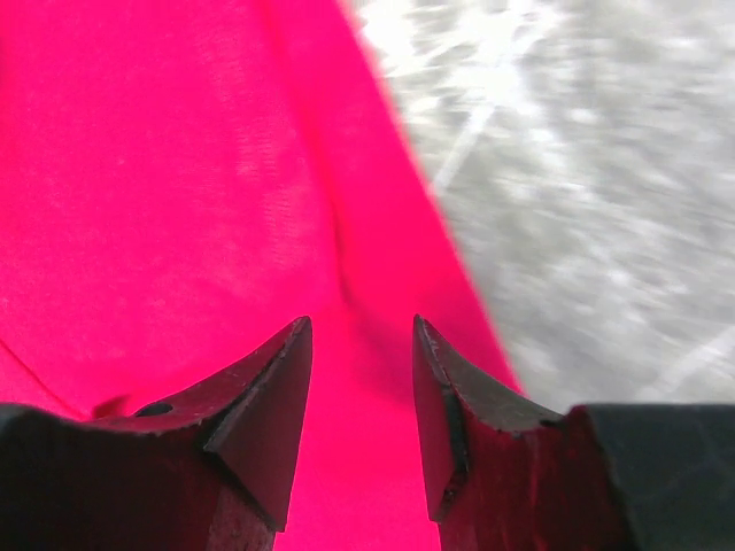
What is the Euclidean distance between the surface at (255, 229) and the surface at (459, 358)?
approx. 3.9 inches
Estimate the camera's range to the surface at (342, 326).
approx. 7.2 inches
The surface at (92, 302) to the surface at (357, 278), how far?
approx. 4.1 inches
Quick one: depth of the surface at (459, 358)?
approx. 4.2 inches
